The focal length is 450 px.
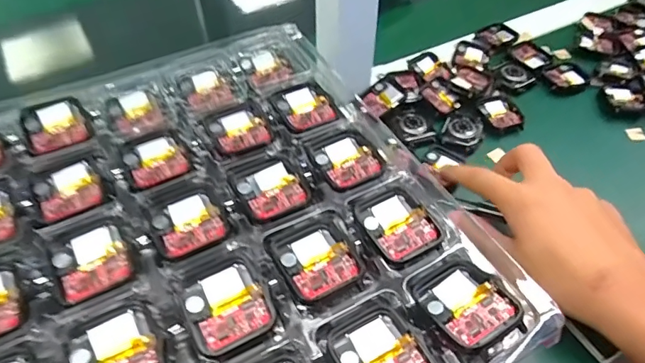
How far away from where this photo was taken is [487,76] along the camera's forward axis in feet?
1.486

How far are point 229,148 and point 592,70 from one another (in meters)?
0.399

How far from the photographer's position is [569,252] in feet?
0.916

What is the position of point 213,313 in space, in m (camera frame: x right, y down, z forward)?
(-0.050, 0.060, 0.207)

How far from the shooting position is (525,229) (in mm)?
300

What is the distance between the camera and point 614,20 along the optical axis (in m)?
0.533

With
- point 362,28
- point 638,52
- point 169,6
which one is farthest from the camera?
point 169,6

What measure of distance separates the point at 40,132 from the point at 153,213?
10.4 cm

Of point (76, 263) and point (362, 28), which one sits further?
point (362, 28)

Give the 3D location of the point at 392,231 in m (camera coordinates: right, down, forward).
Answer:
(0.038, 0.027, 0.240)

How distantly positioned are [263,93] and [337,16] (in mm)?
115

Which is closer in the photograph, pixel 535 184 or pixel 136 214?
pixel 136 214

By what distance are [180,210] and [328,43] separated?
0.225 m

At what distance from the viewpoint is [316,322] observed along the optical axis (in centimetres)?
20.7

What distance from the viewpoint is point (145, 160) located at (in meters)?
0.273

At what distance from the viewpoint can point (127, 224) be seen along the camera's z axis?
24.0 centimetres

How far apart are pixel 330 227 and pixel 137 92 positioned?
0.185 m

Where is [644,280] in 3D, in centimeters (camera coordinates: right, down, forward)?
(19.4, 6.0, 26.7)

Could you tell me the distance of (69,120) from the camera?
29.3 centimetres

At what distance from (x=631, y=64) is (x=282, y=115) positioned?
1.318ft

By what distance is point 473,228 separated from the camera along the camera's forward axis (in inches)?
13.34

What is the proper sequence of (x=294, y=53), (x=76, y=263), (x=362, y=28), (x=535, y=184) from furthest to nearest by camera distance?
(x=362, y=28), (x=294, y=53), (x=535, y=184), (x=76, y=263)

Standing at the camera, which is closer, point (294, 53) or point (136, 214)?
point (136, 214)
